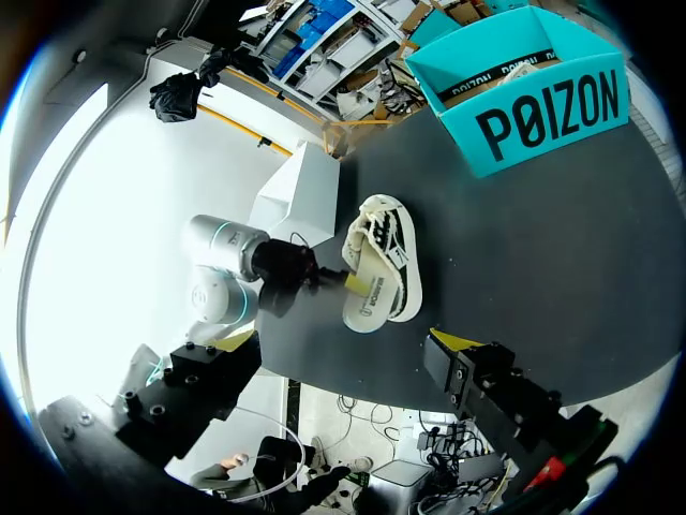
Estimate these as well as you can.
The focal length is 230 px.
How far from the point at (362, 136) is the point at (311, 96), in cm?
I'd say 76.1 centimetres.
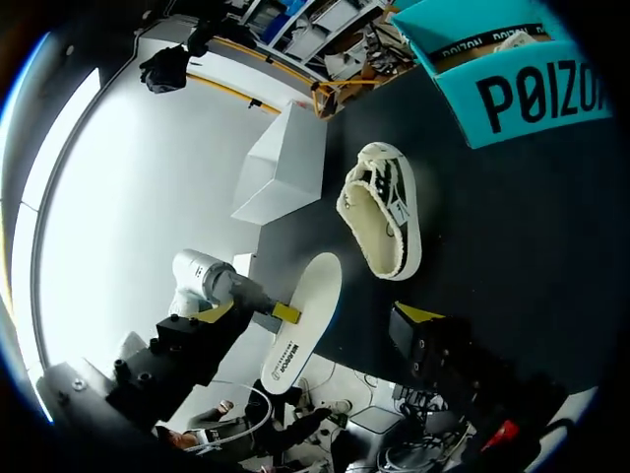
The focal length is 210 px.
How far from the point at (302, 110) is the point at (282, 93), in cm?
I'd say 181.8 centimetres.
